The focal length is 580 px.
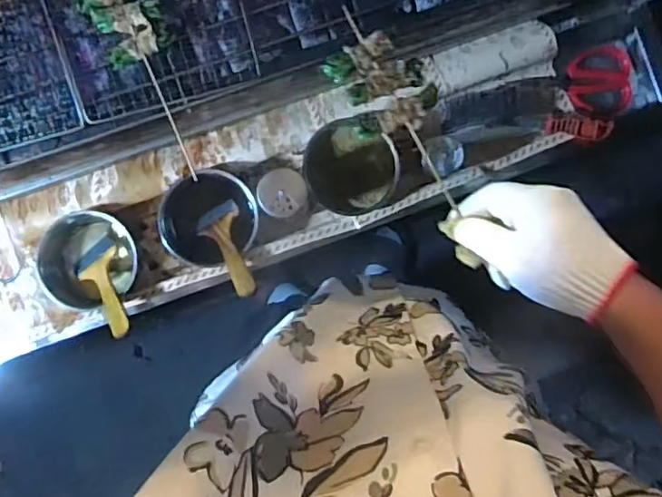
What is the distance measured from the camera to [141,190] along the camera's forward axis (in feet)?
2.69

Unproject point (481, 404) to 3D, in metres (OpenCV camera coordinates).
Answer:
(0.089, 0.091, 0.341)

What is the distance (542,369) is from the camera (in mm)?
1434

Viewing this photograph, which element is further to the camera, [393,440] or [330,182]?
[330,182]

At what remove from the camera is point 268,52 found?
0.70m

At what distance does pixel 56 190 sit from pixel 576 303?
692 mm

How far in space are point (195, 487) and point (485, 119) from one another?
28.41 inches

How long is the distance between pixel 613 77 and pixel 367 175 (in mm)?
421

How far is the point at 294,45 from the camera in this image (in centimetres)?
71.7

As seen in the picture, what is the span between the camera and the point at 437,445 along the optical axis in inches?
12.87

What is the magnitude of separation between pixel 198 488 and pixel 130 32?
19.66 inches

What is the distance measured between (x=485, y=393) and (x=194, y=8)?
58.1 centimetres

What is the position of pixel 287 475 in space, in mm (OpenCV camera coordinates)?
(-25, 133, 340)

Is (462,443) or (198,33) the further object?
(198,33)

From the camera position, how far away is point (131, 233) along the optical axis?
826mm

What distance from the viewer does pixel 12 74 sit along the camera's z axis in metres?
0.63

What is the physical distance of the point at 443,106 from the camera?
0.86 metres

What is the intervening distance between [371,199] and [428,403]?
0.50m

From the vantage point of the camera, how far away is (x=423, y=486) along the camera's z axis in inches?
12.06

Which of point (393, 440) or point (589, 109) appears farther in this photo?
point (589, 109)

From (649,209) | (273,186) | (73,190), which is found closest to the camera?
(273,186)

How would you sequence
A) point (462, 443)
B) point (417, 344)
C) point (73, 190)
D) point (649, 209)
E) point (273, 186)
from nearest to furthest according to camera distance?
1. point (462, 443)
2. point (417, 344)
3. point (273, 186)
4. point (73, 190)
5. point (649, 209)

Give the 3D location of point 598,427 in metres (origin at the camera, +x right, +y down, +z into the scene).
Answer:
(0.628, 0.420, 1.361)
